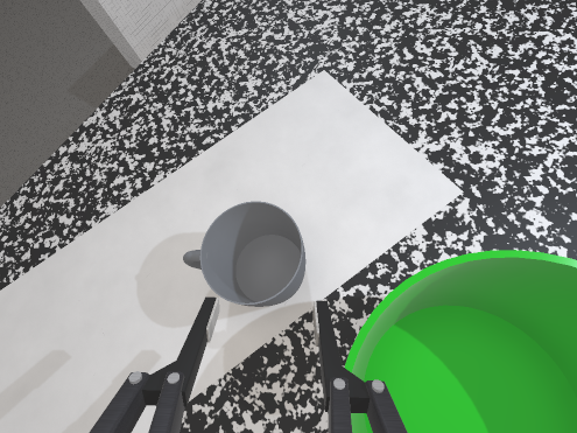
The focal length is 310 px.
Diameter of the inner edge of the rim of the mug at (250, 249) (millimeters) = 83
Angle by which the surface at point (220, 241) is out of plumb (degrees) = 4
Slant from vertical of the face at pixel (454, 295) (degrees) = 14
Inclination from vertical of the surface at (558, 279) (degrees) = 4
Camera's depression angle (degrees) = 67
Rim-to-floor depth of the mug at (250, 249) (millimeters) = 72
